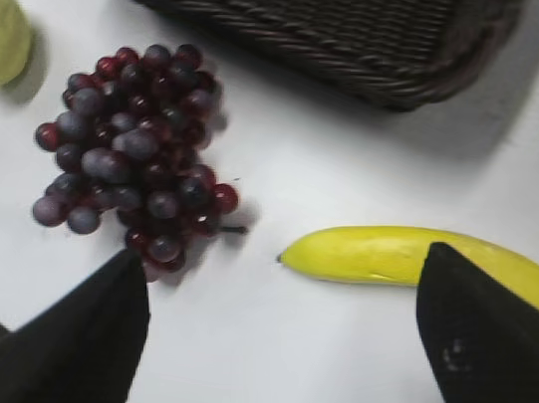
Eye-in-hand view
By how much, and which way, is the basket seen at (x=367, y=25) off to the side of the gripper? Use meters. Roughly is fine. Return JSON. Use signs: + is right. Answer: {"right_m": 0.06}
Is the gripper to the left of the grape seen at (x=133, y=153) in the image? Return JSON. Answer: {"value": false}
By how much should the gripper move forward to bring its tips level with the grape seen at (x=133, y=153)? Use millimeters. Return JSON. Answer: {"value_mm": 150}
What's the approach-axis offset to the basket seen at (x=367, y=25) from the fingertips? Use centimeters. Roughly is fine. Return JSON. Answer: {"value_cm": 22}
